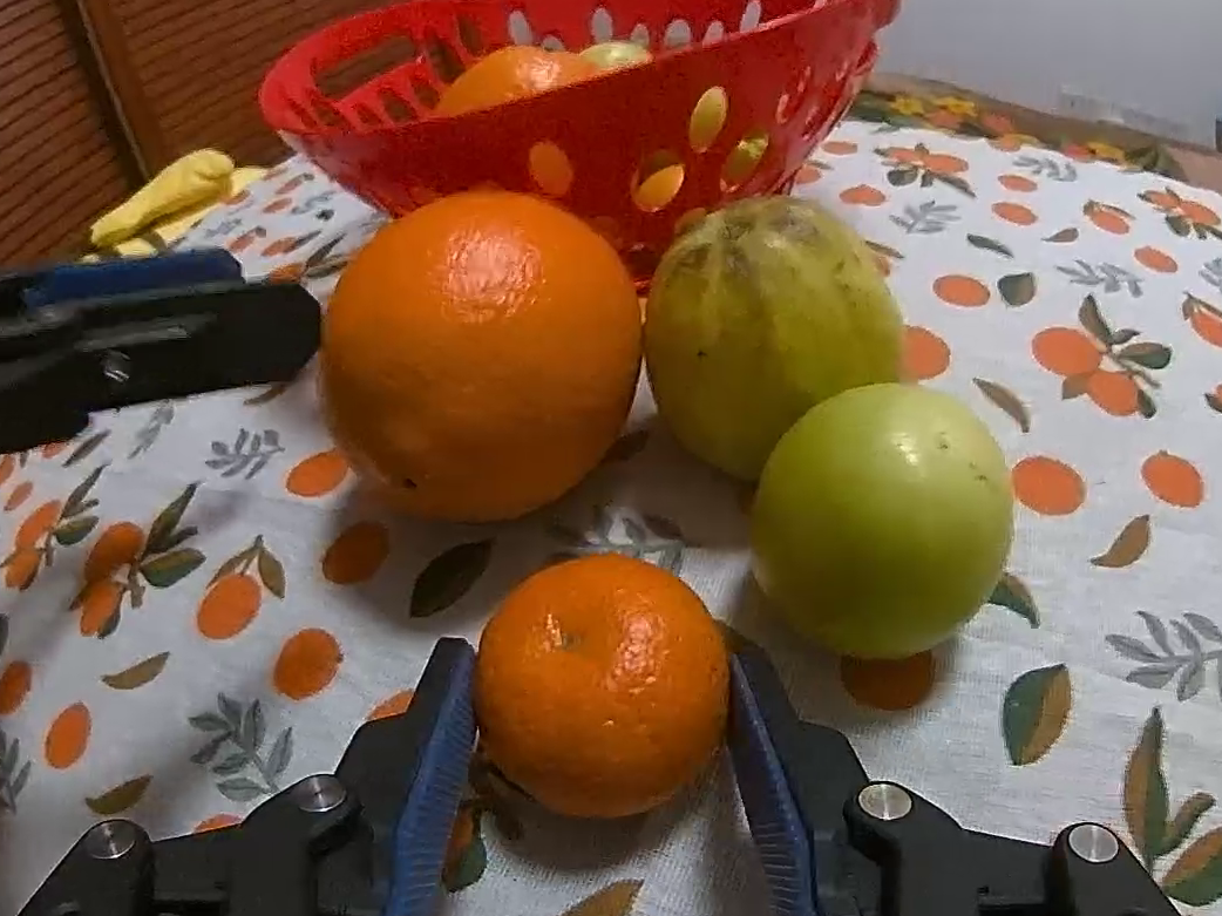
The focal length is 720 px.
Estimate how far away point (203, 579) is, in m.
0.187
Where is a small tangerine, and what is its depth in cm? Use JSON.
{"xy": [604, 682], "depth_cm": 10.5}
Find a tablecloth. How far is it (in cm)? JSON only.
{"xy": [1147, 752], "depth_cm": 10.7}
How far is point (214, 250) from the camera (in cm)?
16.8
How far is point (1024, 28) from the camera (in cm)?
146.9
